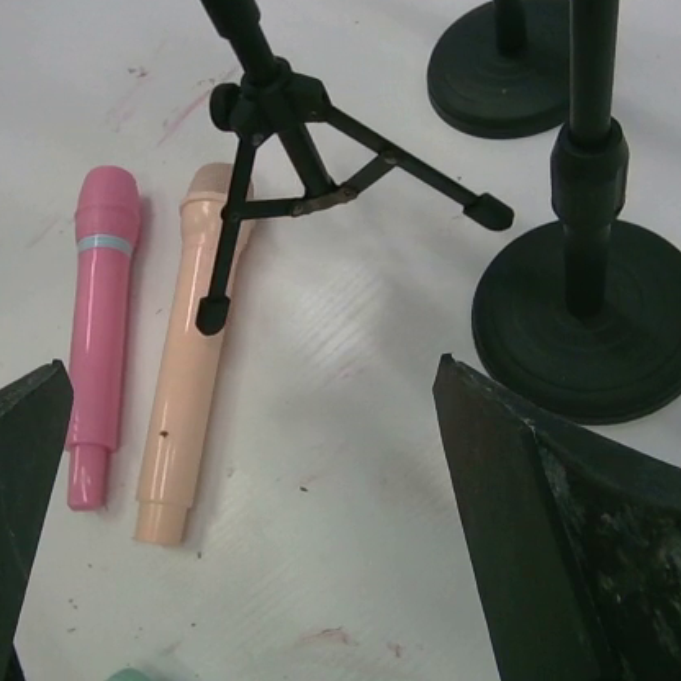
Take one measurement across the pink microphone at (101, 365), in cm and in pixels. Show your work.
Real size ≈ 23.1 cm
Endpoints: (95, 507), (110, 167)
Apparent size = √((110 − 95)² + (507 − 167)²) = 340 px
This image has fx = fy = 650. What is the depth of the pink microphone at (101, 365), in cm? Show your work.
Depth = focal length × real size ÷ apparent size = 650 × 23.1 ÷ 340 = 44.2 cm
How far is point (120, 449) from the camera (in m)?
0.397
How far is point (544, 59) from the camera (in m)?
0.387
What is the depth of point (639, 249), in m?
0.319
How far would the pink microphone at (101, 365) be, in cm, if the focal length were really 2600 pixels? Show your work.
Depth = focal length × real size ÷ apparent size = 2600 × 23.1 ÷ 340 = 176.6 cm
